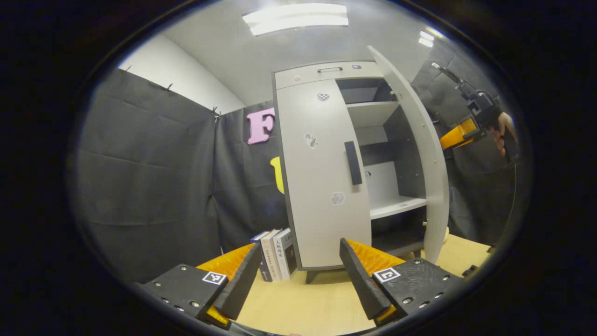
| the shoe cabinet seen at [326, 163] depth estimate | 499mm |
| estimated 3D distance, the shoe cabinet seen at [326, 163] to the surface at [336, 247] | 345mm |
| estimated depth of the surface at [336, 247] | 452mm |
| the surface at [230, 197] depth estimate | 1106mm |
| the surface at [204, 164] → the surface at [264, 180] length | 534mm |
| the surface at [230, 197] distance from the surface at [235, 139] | 572mm |
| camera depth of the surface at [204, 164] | 1061mm |
